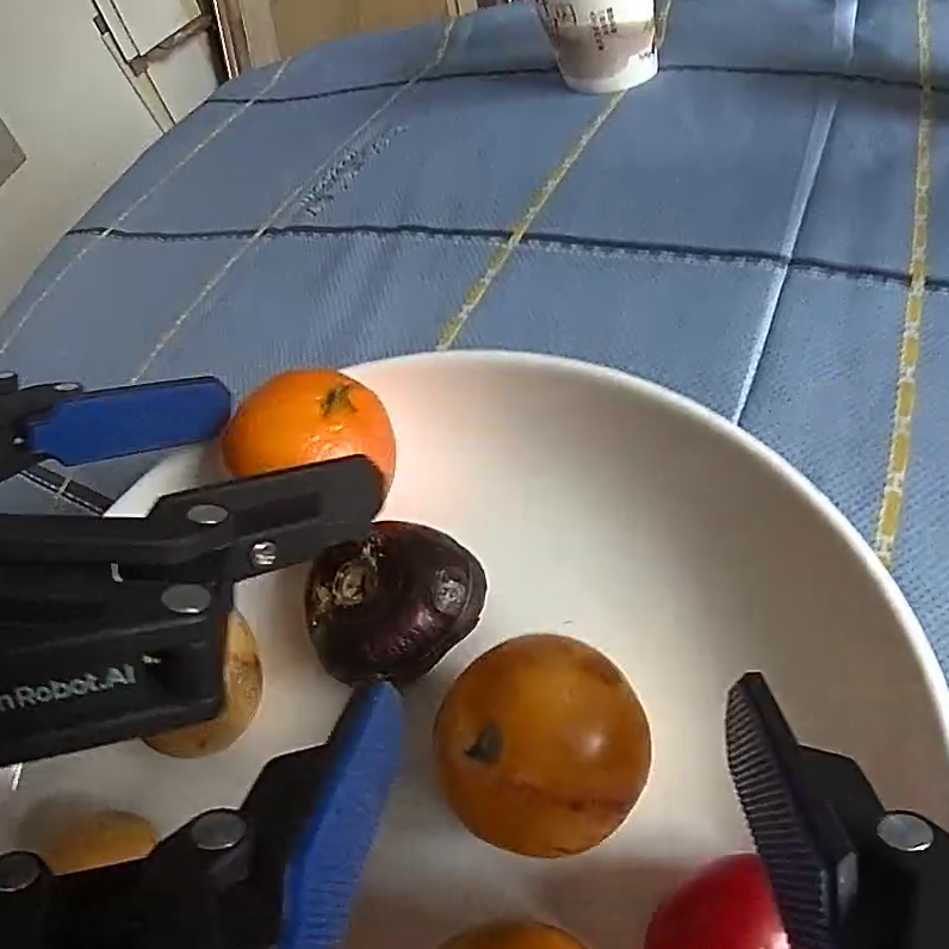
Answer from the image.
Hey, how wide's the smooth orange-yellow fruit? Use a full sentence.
For the smooth orange-yellow fruit, the width is 4 cm.
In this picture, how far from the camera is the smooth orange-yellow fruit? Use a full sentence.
Seen from the camera, the smooth orange-yellow fruit lies at a depth of 12 cm.
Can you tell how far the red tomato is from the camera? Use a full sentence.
The distance from the camera to the red tomato is 11 cm.
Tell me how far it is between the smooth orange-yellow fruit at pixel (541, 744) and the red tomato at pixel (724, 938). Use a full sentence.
Going straight from the smooth orange-yellow fruit to the red tomato covers 5 cm.
